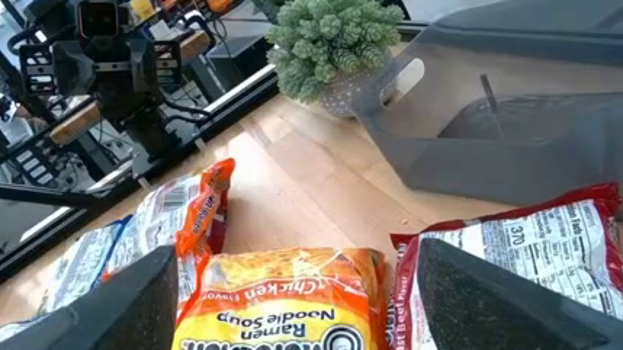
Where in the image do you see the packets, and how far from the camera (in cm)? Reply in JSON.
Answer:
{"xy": [281, 328], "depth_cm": 25.7}

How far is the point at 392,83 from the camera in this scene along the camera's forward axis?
40.0cm

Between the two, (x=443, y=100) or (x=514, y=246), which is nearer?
(x=514, y=246)

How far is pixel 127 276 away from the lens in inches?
3.27

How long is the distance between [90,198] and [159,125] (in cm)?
16.1

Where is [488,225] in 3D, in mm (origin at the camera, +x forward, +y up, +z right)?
(271, -28, 96)

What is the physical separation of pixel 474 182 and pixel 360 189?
0.370ft

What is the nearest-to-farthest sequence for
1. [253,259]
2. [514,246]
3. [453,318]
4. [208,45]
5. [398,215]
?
[453,318] < [514,246] < [253,259] < [398,215] < [208,45]

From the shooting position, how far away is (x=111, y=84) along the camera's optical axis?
21.84 inches

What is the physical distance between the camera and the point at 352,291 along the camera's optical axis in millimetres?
276

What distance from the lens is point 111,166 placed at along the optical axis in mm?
2022

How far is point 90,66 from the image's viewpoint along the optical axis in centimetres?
46.9

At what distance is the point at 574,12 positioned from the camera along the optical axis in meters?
0.36

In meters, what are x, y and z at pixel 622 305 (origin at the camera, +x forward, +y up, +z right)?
(0.207, -0.054, 0.126)

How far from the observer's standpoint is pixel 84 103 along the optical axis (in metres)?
2.00

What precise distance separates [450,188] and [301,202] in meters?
0.15

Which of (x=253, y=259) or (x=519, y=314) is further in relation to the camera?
(x=253, y=259)

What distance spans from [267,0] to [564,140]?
0.47 m
